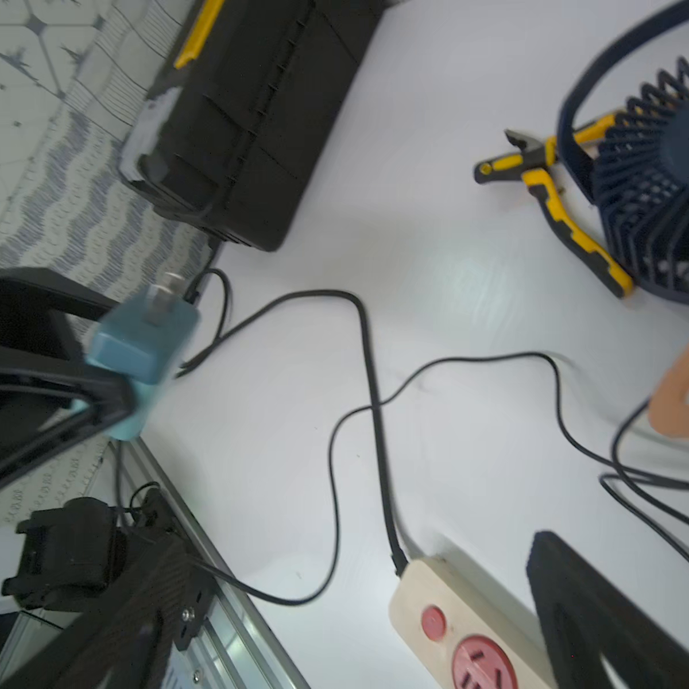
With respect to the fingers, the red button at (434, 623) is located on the right.
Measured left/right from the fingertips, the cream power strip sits 0.064 m to the right.
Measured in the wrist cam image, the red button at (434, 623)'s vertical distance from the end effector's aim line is 0.167 m down.
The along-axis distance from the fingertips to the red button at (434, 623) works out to 0.078 m.
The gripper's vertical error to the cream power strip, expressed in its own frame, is 0.161 m down.
